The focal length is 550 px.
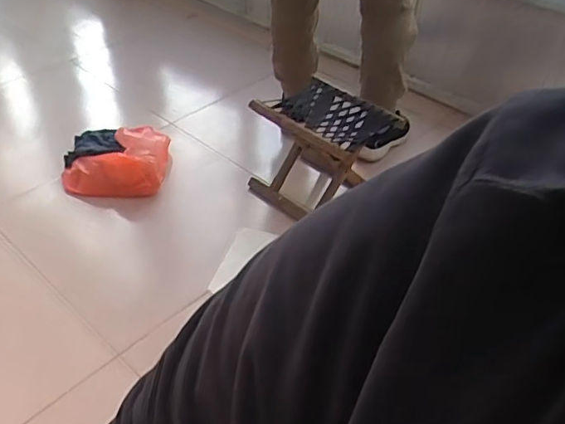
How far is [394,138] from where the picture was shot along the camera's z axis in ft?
5.960

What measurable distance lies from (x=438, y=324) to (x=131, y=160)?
55.28 inches

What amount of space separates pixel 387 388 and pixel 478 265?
50 millimetres

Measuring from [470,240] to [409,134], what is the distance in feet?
5.699

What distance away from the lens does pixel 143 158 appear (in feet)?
5.391

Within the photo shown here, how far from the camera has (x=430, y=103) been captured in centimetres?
227.5

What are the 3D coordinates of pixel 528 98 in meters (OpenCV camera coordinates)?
(0.093, -0.043, 0.210)

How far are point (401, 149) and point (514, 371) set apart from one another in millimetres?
1742

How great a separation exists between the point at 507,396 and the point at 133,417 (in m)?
0.261

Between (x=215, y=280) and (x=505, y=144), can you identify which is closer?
(x=505, y=144)

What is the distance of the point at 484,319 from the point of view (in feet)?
0.571

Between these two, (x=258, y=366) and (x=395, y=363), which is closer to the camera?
(x=395, y=363)

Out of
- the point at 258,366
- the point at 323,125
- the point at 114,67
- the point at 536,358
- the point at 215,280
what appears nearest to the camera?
the point at 536,358

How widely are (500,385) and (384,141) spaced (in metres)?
1.671

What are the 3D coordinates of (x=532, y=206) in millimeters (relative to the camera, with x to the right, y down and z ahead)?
(79, -2, 177)

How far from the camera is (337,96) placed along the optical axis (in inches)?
60.04

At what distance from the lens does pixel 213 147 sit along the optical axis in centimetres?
191.9

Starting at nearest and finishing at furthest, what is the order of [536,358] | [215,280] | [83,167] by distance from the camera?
1. [536,358]
2. [215,280]
3. [83,167]

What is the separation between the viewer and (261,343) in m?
0.239

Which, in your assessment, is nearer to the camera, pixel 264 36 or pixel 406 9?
pixel 406 9

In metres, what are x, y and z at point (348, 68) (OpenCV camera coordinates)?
(0.259, -0.568, 2.193)

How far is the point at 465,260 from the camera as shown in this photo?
18.0cm

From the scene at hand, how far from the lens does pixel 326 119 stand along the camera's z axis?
1.421 m
